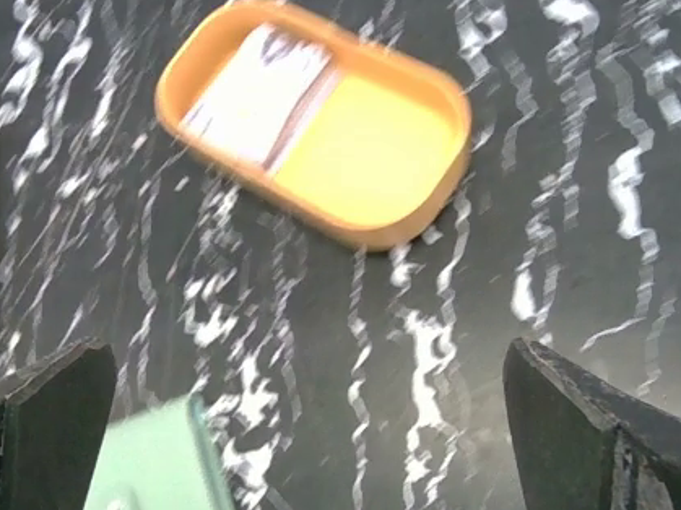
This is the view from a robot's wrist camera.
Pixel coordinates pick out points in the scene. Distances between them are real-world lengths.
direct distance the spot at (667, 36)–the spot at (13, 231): 0.435 m
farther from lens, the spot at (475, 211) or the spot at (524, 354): The spot at (475, 211)
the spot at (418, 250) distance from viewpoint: 0.407 m
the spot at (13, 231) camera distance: 0.477 m
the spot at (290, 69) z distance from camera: 0.443 m
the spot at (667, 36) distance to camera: 0.419 m
